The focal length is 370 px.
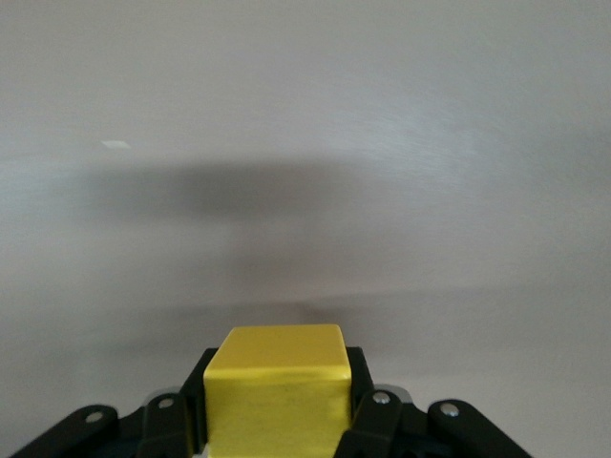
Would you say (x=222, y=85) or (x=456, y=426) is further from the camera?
(x=222, y=85)

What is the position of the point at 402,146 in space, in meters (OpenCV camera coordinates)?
(0.050, -0.044, 0.195)

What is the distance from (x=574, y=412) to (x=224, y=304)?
21.3cm

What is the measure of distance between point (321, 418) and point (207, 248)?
11.6 centimetres

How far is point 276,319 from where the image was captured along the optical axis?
8.32 inches

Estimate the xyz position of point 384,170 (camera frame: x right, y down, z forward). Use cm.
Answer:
(4.1, -3.2, 19.7)

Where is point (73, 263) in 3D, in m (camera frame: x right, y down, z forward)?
(-0.134, 0.019, 0.210)

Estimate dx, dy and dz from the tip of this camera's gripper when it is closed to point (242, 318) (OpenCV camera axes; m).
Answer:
(-0.026, -0.009, 0.048)

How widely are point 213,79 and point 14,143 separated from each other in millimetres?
116

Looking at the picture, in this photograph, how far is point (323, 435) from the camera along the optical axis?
12.4cm

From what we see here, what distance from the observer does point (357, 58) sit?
189 mm

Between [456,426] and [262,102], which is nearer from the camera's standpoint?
[456,426]

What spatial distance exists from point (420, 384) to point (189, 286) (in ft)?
0.48

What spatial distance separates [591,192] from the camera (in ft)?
0.64

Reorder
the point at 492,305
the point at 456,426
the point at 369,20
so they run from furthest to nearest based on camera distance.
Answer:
the point at 492,305
the point at 369,20
the point at 456,426

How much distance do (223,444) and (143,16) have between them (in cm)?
20.2

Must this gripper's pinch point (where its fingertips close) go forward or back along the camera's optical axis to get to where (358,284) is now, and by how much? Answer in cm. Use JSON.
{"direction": "forward", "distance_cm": 4.2}

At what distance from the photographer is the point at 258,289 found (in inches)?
8.22

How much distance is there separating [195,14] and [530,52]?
0.17 metres

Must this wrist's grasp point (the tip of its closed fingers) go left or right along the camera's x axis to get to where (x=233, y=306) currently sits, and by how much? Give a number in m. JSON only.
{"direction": "left", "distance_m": 0.032}

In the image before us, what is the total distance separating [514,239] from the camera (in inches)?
7.88

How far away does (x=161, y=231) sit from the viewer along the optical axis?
0.21 meters

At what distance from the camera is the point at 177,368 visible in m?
0.22

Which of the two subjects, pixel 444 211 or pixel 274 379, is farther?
pixel 444 211

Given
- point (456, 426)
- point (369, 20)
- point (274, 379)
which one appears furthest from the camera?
point (369, 20)

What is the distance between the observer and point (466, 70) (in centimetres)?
18.8

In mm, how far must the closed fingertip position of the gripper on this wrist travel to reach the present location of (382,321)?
70
